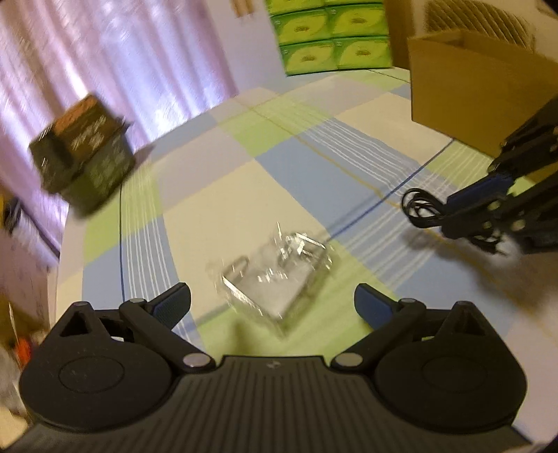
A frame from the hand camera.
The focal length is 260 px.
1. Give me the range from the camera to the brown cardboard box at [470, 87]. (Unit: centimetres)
About 20.6 cm.
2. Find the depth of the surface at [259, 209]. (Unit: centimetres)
About 27.9 cm.
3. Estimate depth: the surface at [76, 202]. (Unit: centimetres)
About 34.7 cm.
